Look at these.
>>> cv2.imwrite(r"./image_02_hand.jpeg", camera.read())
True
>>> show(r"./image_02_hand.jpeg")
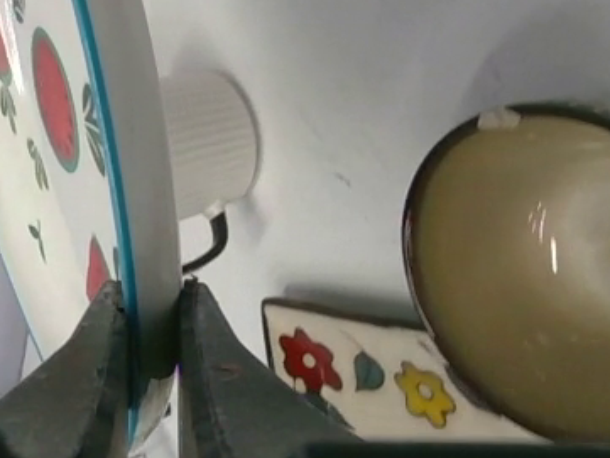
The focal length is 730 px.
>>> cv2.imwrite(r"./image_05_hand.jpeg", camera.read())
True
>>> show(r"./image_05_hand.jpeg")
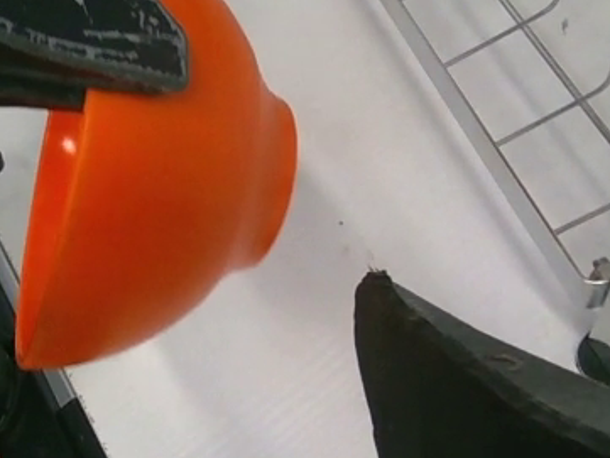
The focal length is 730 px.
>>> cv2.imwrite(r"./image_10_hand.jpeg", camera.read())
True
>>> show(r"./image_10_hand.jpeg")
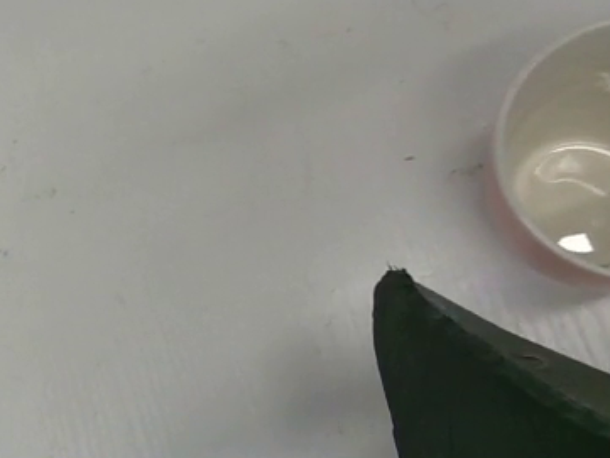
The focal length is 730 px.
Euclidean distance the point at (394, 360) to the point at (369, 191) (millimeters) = 208
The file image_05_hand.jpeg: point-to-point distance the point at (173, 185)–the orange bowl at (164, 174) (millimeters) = 3
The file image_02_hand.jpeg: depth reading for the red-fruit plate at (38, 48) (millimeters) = 180
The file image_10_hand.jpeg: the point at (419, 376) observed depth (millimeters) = 129
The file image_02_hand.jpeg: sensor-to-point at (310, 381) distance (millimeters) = 431
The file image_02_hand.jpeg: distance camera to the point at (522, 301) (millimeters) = 285
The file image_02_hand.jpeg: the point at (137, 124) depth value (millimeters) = 109
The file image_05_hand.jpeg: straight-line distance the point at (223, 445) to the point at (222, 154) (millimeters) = 195
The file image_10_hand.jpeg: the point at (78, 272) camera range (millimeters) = 362
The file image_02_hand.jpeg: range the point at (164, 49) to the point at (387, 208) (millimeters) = 209
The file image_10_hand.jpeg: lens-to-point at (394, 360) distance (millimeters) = 142
